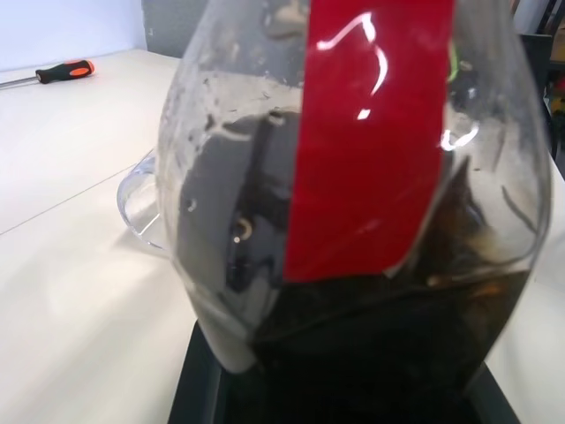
closer one? the surface at <506, 405> / the surface at <316, 242>
=> the surface at <506, 405>
Can you estimate how far the surface at <506, 405> is from the surface at <551, 354>, in inches?
=> roughly 6.7 inches
What depth does the camera see the surface at <551, 354> at, in inches?
=> roughly 7.5 inches
